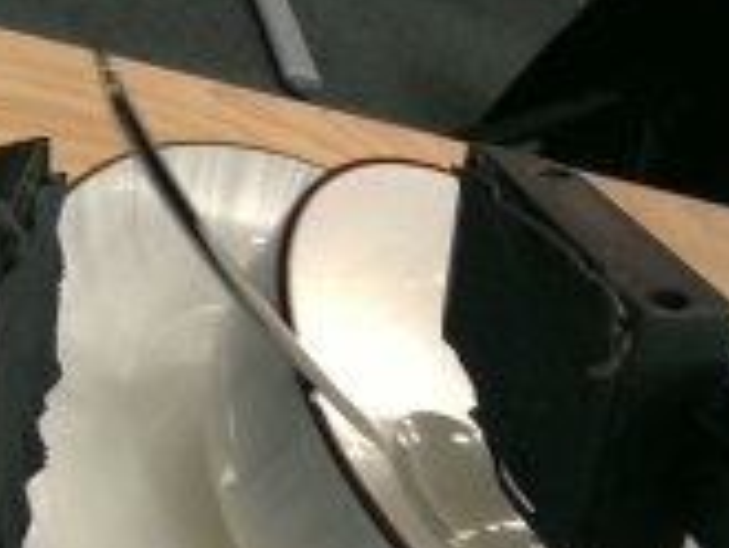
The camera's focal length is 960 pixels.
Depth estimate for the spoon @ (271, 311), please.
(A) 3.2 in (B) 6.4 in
B

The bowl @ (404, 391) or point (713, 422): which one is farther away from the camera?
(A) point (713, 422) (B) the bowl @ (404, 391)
B

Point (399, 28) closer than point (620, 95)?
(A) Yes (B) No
B

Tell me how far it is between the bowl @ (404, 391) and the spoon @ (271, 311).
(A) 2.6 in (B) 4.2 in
A

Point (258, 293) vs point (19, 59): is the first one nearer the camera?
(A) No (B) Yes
B

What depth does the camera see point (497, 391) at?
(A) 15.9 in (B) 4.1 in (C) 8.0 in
B

